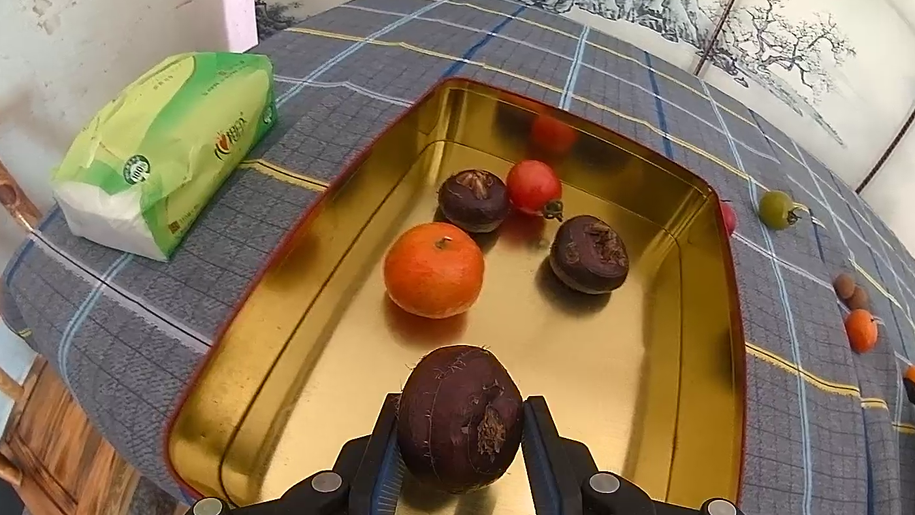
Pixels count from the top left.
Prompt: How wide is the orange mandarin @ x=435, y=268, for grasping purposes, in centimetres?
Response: Just about 4.1 centimetres.

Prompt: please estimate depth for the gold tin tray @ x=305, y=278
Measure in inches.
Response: Close to 5.9 inches.

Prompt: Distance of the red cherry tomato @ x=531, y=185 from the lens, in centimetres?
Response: Estimated at 20.1 centimetres.

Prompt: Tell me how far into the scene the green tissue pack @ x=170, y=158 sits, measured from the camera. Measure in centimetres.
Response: 15.0 centimetres or so.

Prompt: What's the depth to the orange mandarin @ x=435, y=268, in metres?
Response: About 0.151 metres.

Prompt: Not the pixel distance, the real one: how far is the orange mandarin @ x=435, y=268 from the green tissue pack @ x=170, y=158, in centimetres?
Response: roughly 14.6 centimetres

